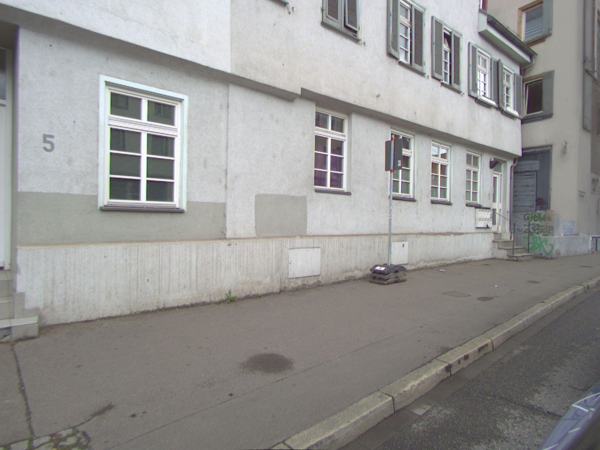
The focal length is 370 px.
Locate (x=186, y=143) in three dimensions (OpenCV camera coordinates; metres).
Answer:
(-1.72, -1.19, 5.54)

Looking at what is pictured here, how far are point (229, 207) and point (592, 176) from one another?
621 inches

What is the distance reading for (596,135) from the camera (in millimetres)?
15040

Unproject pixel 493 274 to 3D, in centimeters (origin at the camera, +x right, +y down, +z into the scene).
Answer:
(470, 115, 928)

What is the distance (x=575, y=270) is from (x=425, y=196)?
448 cm

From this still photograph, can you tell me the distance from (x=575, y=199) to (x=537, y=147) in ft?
8.42

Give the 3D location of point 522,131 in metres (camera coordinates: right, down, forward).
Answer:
(8.06, -3.28, 13.81)

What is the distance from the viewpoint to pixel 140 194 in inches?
202

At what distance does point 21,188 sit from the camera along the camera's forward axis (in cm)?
421

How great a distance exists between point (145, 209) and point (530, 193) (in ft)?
46.7

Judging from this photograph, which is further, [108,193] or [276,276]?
[276,276]

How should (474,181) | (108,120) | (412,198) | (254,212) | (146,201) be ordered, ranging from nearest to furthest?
(108,120) → (146,201) → (254,212) → (412,198) → (474,181)

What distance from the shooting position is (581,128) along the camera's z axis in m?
14.4

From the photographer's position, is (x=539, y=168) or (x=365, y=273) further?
(x=539, y=168)

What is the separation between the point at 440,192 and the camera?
10.8 meters

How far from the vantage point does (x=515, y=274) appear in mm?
9349

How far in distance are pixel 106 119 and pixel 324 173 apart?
14.5ft

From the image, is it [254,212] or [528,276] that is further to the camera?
[528,276]

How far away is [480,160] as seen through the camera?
12.4m

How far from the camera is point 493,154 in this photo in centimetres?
1283

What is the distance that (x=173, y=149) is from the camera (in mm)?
5476

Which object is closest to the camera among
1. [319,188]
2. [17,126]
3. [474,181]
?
[17,126]

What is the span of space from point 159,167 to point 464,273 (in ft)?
24.4
